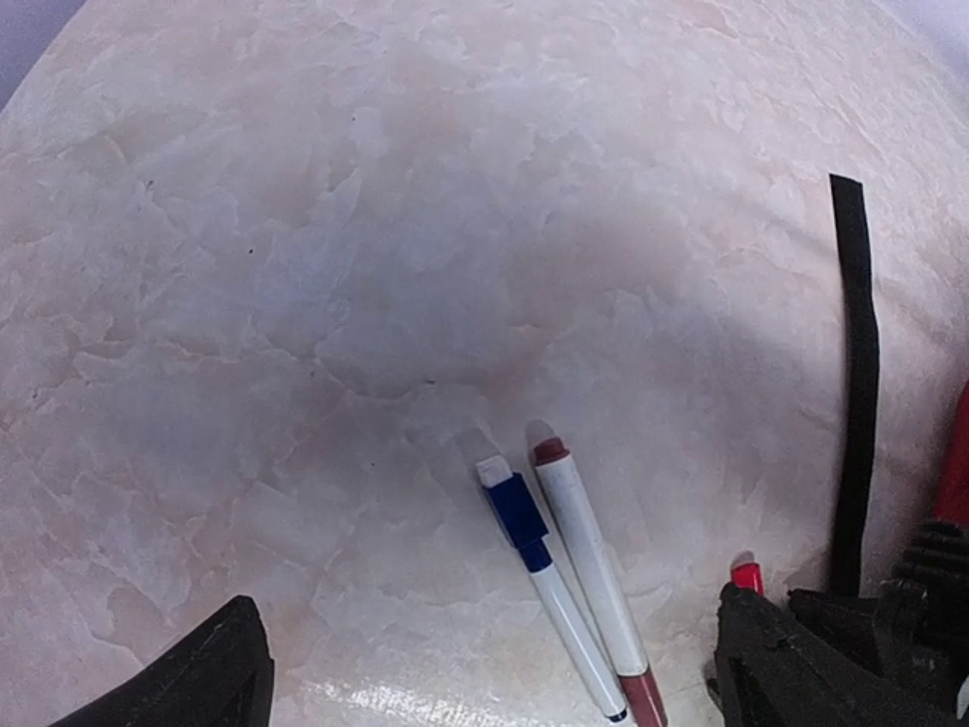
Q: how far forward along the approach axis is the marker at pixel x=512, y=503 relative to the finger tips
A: about 3.0 in
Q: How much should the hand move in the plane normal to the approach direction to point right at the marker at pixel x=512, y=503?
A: 0.3 in to the right, then 1.3 in down
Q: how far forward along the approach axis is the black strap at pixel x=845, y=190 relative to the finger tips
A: about 7.7 in
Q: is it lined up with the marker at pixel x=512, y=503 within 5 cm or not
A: yes
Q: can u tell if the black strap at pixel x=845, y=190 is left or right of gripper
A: right
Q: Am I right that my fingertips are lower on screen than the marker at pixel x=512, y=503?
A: yes
